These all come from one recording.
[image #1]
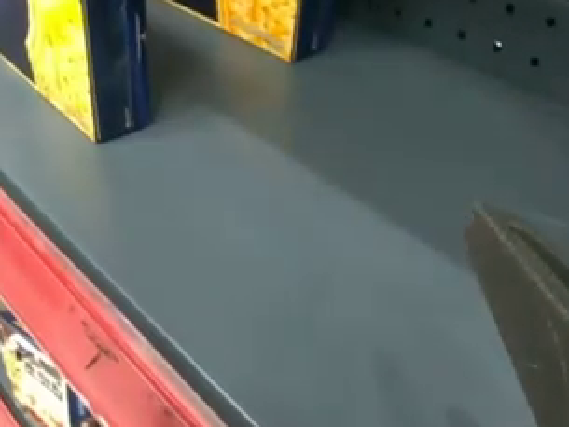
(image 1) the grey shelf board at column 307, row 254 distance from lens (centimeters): 28.6
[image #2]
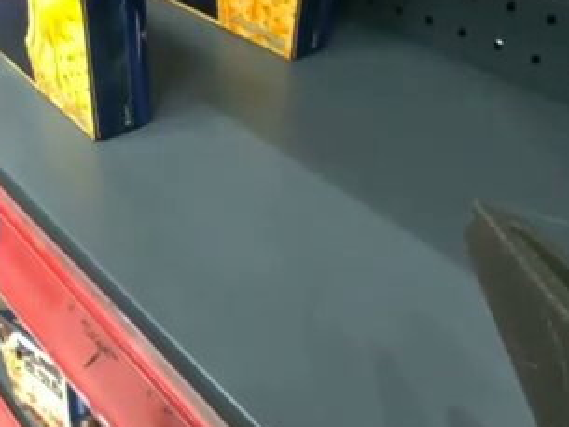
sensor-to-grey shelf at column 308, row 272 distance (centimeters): 27.6
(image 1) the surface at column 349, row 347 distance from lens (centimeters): 25.0
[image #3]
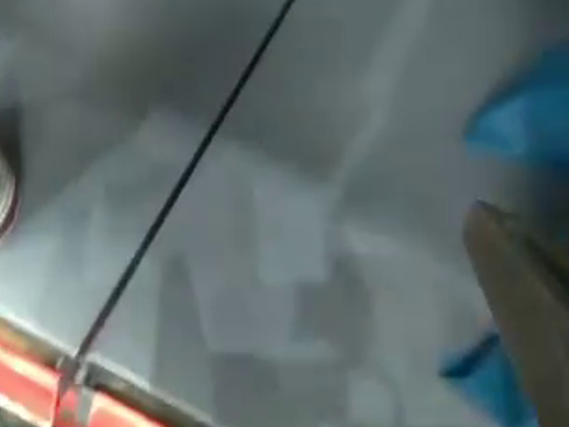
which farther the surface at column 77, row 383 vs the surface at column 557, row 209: surface at column 557, row 209
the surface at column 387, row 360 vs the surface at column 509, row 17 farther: surface at column 509, row 17
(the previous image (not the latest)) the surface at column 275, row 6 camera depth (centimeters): 42.4
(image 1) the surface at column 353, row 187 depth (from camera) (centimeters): 32.8
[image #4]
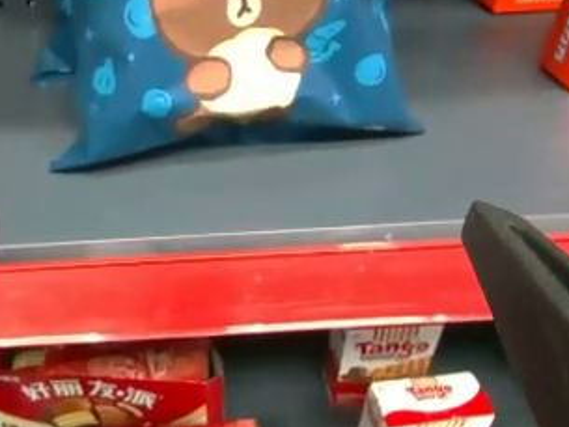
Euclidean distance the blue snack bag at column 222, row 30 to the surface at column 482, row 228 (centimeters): 22.5
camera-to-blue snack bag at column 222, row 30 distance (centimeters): 31.3
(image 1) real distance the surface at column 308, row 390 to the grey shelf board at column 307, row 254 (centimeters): 7.1
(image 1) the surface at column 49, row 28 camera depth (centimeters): 32.5
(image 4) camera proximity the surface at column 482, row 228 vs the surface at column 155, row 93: surface at column 482, row 228
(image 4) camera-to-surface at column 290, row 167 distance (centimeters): 33.4
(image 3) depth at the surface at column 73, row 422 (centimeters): 24.5
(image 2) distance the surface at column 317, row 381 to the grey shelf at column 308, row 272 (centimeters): 5.6
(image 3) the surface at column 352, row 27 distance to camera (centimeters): 33.3
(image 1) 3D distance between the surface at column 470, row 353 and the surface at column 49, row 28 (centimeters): 26.6
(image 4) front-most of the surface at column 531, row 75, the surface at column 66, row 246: surface at column 66, row 246
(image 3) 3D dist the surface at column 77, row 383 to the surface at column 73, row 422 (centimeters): 2.3
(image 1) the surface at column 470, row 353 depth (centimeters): 25.5
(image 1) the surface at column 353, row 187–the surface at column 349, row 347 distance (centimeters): 10.3
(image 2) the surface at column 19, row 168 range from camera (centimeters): 31.0
